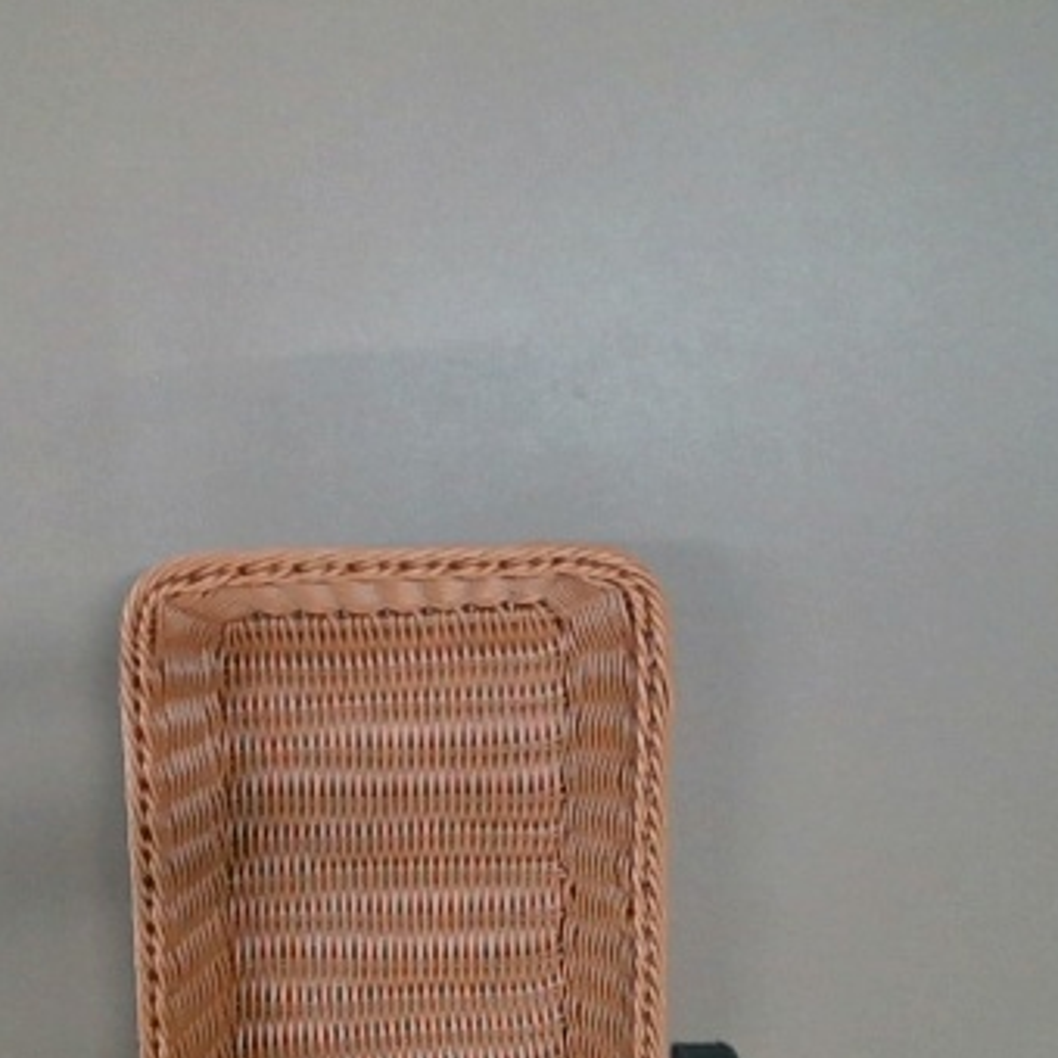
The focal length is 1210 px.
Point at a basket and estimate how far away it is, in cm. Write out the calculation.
Pixel: (399, 751)
Edge pixels: (135, 910), (661, 900)
Size in pixels = sqrt((661 - 135)^2 + (910 - 900)^2) = 526 px
True size: about 23.9 cm
Distance from the camera = focal length * true size / size in pixels = 1210 * 23.9 / 526 = 55.0 cm
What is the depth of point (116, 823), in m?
0.606
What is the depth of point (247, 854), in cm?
60.3
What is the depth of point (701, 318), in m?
0.574
